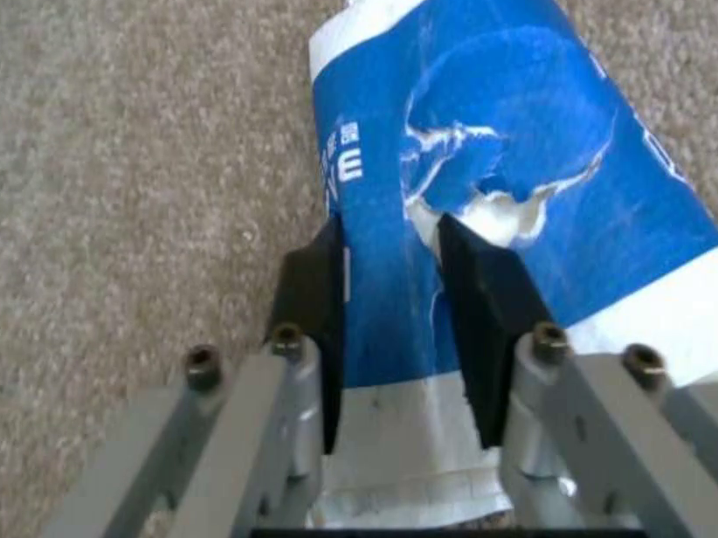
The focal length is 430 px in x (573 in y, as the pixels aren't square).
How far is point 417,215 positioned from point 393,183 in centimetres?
1.2

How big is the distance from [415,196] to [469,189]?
0.017 metres

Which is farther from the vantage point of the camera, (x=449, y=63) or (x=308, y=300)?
(x=449, y=63)

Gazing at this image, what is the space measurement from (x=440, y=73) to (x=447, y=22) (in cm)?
1.6

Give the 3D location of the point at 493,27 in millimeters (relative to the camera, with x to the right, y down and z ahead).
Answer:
(46, -61, 142)

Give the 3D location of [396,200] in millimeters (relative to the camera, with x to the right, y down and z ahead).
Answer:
(12, -17, 138)

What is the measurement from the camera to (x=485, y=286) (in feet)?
0.317

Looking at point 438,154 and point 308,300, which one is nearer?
point 308,300

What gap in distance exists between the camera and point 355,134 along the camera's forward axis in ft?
0.489

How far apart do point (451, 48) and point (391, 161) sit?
3.6 centimetres

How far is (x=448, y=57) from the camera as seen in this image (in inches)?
5.64

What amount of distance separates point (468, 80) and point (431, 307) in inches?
2.30

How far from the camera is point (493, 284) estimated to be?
0.320ft

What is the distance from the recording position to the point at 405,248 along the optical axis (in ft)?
0.441

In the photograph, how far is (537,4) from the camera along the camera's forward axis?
150 mm

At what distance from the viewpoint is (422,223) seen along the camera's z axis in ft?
0.443

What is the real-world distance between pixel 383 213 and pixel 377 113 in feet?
0.095

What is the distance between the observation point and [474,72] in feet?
0.460

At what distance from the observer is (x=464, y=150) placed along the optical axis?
0.137 meters

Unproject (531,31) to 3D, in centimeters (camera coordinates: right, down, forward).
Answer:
(5.8, -6.1, 14.2)
